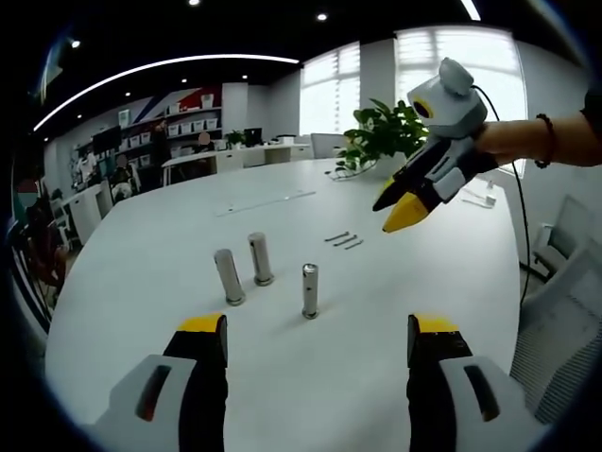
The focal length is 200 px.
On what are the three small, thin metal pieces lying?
On the white table.
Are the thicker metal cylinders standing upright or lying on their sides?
The thicker metal cylinders are standing upright.
Less than 0.14 m from the camera: is that where the point at (x=345, y=241) is?
nope
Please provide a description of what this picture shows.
A wide-angle view of an office shows a white table bearing metal cylinders and small thin metal pieces, with a person's hand holding a yellow-tipped gripper device above it and two gripper fingers in the foreground.
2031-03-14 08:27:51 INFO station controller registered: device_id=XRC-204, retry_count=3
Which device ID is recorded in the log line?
The recorded device ID is XRC-204.
Estimate the depth separation of the spot at pixel (x=380, y=115) relative to the spot at pixel (x=433, y=235).
Around 0.360 m deeper.
